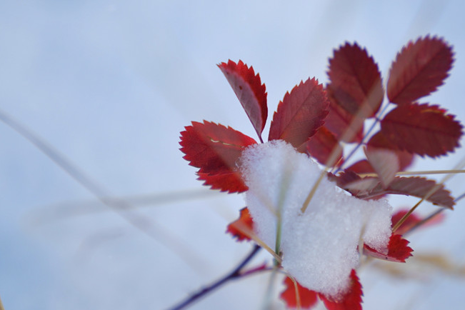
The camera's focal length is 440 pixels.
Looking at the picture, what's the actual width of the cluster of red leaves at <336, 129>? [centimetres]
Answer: 5
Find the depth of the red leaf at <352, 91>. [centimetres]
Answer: 9
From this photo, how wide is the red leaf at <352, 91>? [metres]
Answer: 0.01
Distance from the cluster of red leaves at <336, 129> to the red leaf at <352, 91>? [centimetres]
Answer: 1
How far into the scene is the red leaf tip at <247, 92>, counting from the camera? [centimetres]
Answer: 9
